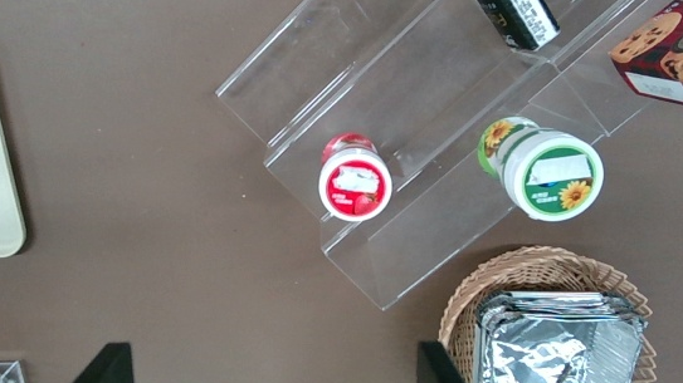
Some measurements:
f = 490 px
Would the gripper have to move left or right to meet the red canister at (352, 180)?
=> right
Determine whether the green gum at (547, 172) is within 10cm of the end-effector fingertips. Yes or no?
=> no
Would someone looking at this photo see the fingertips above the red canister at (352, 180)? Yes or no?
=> no
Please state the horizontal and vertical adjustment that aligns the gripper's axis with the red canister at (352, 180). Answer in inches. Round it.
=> 2 to the right, 1 up
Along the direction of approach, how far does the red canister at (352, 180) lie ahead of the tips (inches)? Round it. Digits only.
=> 8
